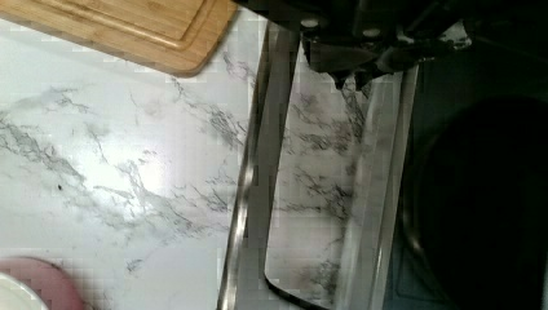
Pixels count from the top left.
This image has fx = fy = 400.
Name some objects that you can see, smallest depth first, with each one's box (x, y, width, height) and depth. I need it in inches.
1. pink bowl: [0, 257, 84, 53], 10.6 in
2. black pan: [402, 97, 146, 213], 12.1 in
3. wooden cutting board: [0, 0, 237, 76], 12.6 in

